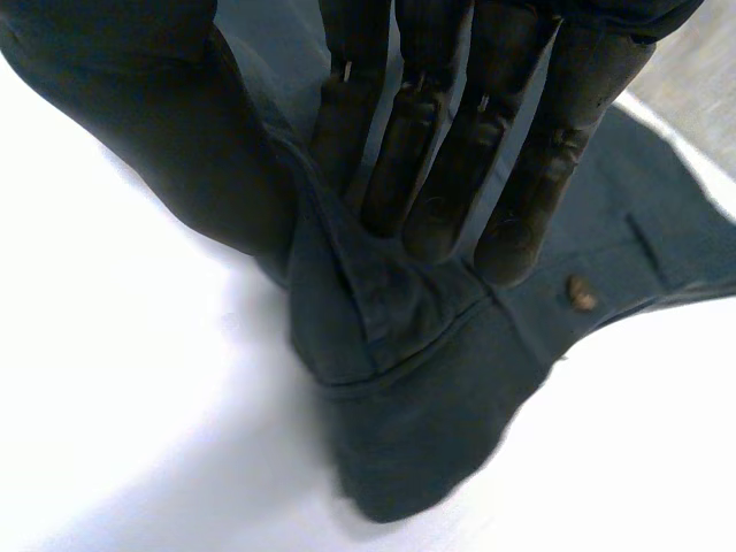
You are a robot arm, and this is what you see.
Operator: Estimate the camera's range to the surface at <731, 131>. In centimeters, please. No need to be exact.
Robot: 52cm
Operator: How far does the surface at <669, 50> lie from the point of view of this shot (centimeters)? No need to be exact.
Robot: 55cm
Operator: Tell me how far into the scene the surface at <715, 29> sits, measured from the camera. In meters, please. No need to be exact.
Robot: 0.51m
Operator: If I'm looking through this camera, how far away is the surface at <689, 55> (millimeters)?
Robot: 535mm
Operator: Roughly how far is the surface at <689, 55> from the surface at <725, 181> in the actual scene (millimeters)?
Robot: 157mm
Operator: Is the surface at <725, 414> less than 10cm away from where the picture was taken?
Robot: No
